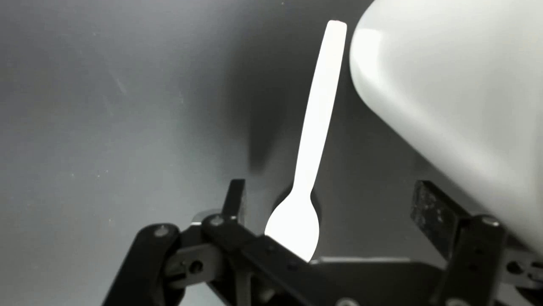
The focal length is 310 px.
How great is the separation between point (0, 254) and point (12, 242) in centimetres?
1.3

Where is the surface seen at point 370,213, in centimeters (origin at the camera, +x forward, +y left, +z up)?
(19.0, -5.9, -3.6)

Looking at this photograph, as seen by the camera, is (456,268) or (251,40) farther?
(251,40)

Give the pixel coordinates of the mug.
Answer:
(458, 93)

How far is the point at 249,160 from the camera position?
0.177m

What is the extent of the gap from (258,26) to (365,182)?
0.344 feet

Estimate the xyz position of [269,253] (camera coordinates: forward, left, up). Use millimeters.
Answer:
(90, 1, -29)

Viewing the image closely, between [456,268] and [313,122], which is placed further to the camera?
[313,122]

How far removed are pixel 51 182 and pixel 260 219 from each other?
0.122 meters

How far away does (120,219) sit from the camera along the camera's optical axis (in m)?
0.187

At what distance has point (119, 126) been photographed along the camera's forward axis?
6.66 inches

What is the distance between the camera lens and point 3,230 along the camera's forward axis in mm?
188

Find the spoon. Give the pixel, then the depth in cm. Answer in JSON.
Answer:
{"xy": [316, 118], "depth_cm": 16.7}

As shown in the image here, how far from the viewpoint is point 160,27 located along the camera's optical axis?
0.154m

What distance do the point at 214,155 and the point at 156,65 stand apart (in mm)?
56

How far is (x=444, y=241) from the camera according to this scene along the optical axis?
0.435 ft

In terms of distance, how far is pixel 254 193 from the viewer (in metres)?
0.184

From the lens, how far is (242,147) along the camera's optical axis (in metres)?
0.174

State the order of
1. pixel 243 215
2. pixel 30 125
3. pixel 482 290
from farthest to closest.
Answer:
1. pixel 30 125
2. pixel 243 215
3. pixel 482 290
